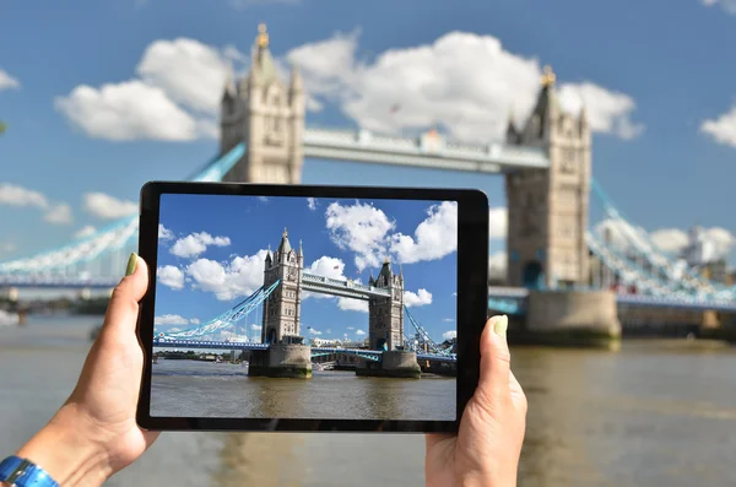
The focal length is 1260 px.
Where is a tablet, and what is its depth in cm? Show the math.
Position in the image: (309, 307)
Opposite edges: (140, 314), (486, 302)
Apparent size = sqrt((486 - 140)^2 + (314 - 302)^2) = 346 px
True size ≈ 24.0 cm
Depth = focal length * true size / apparent size = 1260 * 24.0 / 346 = 87.4 cm
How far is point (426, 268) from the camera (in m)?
0.87
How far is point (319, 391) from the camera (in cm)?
86.9
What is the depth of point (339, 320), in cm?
89.2
